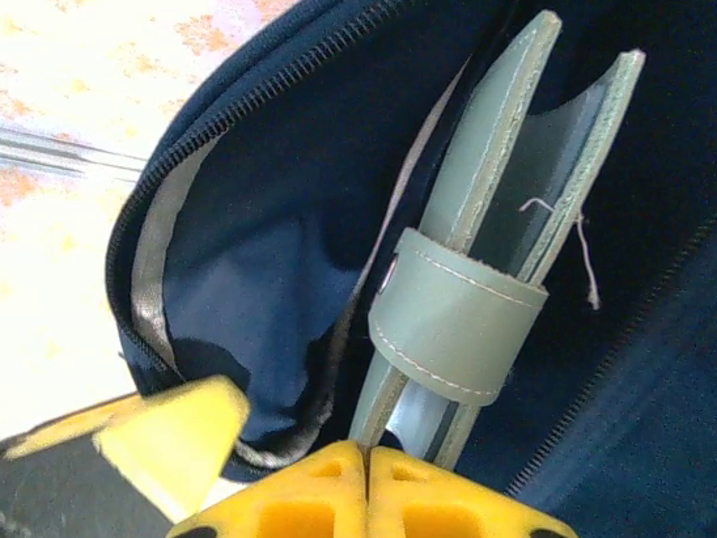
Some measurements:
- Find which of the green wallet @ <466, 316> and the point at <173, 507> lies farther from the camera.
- The point at <173, 507>
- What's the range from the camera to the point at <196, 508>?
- 13.6 cm
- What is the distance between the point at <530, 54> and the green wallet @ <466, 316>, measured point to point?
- 4.3 cm
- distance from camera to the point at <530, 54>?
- 8.0 cm
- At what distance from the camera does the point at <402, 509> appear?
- 6.7 cm
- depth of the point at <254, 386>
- 16.5 cm
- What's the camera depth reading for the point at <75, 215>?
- 70.4 cm
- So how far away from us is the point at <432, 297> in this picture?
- 8.4 cm
